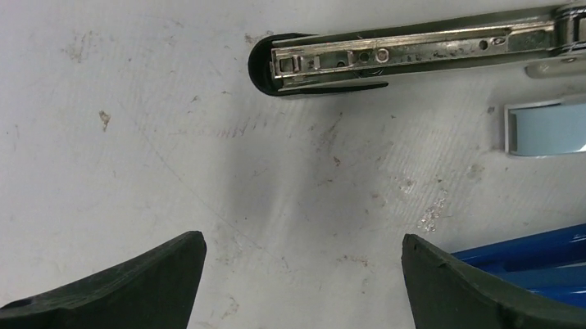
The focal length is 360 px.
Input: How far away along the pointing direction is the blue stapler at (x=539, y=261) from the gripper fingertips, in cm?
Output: 1.9 cm.
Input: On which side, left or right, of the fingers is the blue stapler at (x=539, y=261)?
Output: Right.
